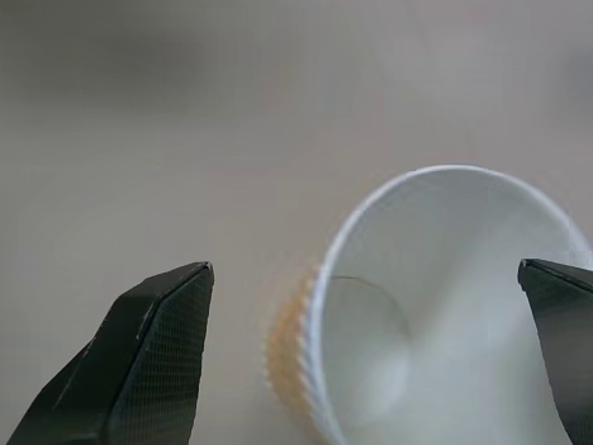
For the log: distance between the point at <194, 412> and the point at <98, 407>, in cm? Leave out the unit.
3

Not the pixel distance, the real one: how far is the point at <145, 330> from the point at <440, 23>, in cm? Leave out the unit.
23

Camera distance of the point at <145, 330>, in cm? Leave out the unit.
7

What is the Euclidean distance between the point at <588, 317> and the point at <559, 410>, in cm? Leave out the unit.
2

